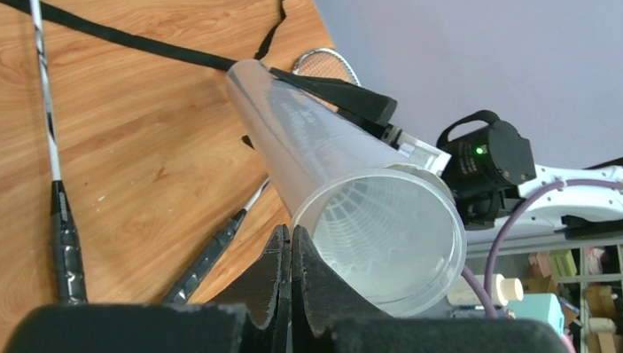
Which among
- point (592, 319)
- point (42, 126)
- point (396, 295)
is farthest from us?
point (592, 319)

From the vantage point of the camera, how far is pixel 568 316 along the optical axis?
3832mm

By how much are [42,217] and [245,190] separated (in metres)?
0.254

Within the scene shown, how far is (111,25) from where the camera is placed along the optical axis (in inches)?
17.47

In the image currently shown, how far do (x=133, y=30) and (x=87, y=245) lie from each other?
0.872 feet

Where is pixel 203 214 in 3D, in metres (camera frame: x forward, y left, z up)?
(0.481, 0.138, -0.048)

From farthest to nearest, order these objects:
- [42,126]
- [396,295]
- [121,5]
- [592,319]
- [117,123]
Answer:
[592,319] → [121,5] → [117,123] → [42,126] → [396,295]

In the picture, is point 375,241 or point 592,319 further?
point 592,319

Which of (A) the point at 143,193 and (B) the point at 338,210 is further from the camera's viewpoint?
(A) the point at 143,193

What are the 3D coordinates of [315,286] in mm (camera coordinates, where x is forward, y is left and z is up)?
(87, -1, -25)

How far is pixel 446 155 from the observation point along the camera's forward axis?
275mm

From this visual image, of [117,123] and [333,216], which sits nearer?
[333,216]

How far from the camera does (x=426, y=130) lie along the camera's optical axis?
2.864ft

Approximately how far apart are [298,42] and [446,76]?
0.315 meters

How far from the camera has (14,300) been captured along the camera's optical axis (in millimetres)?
315

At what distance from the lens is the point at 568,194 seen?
44.2cm

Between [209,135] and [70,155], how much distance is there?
0.179 meters

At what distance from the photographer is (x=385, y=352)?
3.1 centimetres

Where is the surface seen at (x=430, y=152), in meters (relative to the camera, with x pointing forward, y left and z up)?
(0.276, -0.084, 0.017)

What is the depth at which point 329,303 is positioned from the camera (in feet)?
0.251

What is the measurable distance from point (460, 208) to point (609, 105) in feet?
1.606

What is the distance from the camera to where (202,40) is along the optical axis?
546mm

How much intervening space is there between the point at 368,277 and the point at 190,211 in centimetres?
34.5
